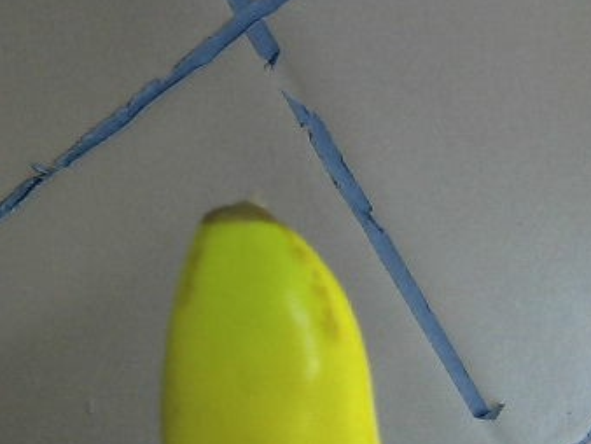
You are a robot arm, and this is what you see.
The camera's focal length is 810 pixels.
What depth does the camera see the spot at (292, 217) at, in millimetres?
About 400 millimetres.
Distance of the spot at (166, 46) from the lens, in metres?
About 0.334 metres.
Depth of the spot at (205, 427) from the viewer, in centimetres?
About 17.0 centimetres.
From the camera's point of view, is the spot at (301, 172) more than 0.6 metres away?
No.
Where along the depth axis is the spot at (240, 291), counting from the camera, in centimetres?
About 19.3 centimetres.
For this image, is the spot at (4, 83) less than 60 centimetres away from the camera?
Yes.
